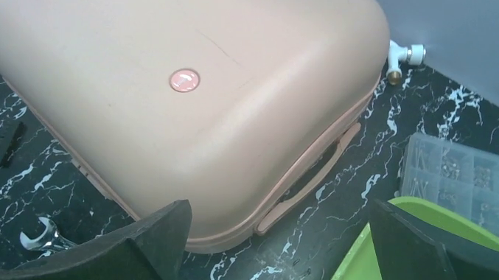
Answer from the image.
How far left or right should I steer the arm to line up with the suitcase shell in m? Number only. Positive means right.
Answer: -0.061
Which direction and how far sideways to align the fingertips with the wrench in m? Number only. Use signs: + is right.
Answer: -0.323
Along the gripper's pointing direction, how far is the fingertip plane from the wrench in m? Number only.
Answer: 0.124
